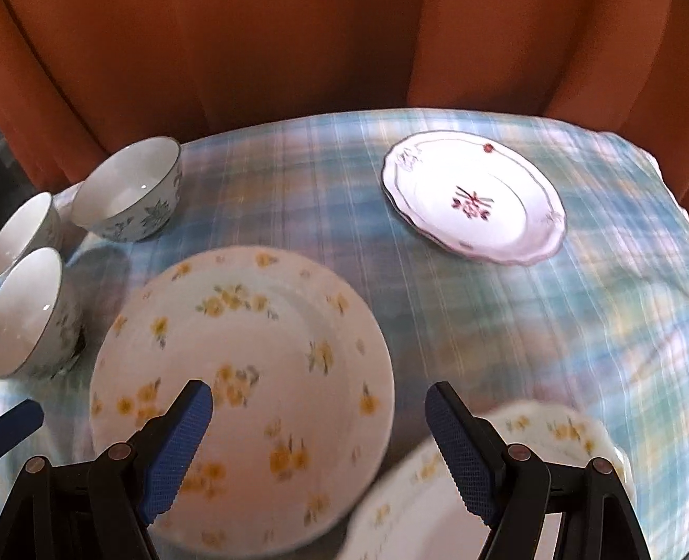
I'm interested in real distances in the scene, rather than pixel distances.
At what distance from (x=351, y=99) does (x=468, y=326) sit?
31.0 cm

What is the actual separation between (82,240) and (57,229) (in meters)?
0.040

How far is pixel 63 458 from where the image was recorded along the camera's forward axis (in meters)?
0.160

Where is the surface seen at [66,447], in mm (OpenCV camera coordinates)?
(-228, 136, 166)

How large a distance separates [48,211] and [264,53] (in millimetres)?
296

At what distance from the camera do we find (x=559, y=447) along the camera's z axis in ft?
0.507

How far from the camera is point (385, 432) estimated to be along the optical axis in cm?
15.7

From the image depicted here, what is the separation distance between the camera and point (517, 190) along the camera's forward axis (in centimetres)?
29.0

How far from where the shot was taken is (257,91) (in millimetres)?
341

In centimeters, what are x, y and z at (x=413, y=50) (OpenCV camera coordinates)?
(8.7, -26.9, 30.4)

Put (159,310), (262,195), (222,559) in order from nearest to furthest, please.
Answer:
(222,559)
(159,310)
(262,195)

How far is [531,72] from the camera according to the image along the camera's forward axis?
1.082ft

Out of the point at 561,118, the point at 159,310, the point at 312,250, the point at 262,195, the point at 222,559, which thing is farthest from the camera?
the point at 561,118

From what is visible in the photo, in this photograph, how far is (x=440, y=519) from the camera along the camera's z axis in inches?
5.91

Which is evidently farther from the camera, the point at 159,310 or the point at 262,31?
the point at 262,31

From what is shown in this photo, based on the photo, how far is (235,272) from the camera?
0.218 m

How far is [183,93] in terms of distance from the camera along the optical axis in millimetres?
317

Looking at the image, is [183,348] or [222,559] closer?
[222,559]

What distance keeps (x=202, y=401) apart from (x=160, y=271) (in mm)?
211

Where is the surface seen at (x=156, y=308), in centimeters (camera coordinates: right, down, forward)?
(-13.5, 1.9, 20.6)

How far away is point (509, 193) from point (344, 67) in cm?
23.6

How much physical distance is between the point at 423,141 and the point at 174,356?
299 millimetres

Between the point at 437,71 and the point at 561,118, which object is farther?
the point at 561,118
